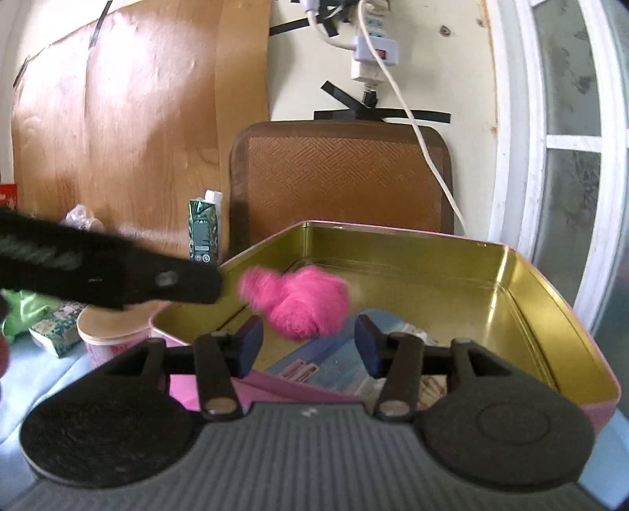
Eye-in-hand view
Depth of the pink fluffy ball from the viewer?
=> 24.3 centimeters
Kindly provide the distance between point (412, 140) and point (503, 122).
=> 18.9 centimeters
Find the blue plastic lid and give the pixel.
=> not in view
How far back from the lens is point (87, 353)?
=> 21.4 centimeters
